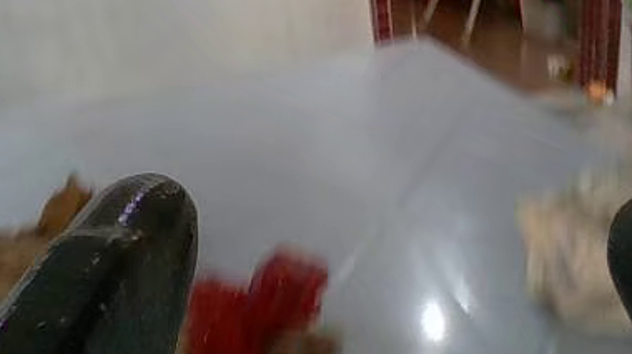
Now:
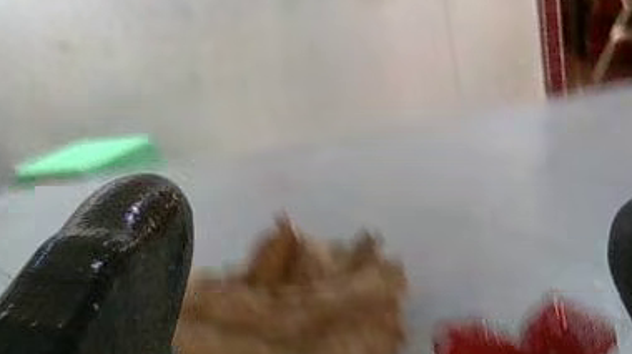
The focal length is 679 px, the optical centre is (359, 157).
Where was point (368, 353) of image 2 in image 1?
hidden
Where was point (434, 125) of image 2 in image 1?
[246, 77]
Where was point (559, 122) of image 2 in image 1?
[359, 74]
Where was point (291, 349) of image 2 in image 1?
hidden
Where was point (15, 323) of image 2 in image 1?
on the gripper
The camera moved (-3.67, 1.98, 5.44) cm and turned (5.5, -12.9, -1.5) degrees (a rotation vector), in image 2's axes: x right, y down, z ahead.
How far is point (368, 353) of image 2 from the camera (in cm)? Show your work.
In image 1: hidden, so can't triangulate
Depth by eye: about 27.7 cm
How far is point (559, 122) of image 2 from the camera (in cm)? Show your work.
In image 1: (359, 74)
Lens distortion: small
Corrected for the turn = (359, 74) rotated by (-5.5, 12.9, 1.5) degrees = (515, 141)
Shift in x = 515 - 559 = -44 px
Pixels from centre = 515 - 359 = 156 px
Depth = (focal length * move right - pixels from centre * move ahead) / shift = (679 * (-3.67) - 156 * 5.44) / (-44) = (-2491.93 - 848.64) / (-44) = -3340.57 / (-44) = 75.9 cm
